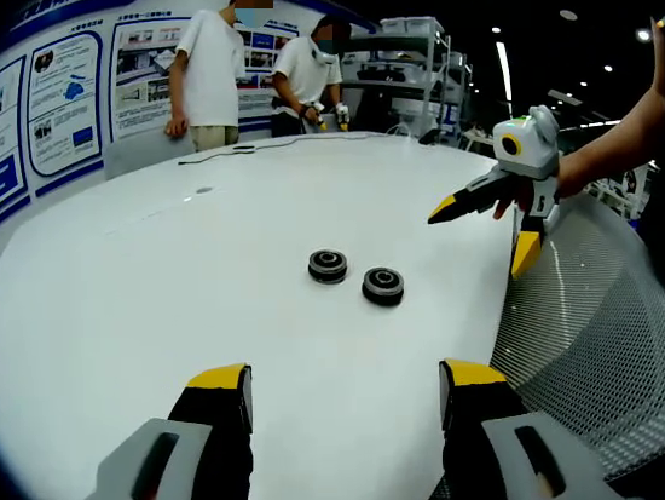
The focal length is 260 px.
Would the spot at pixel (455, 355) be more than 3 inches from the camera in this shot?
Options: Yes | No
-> Yes
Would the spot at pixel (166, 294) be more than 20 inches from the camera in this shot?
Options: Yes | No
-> No
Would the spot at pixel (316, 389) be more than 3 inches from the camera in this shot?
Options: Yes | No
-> Yes
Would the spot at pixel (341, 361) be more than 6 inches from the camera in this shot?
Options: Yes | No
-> Yes
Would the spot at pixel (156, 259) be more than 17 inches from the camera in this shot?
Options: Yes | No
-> No
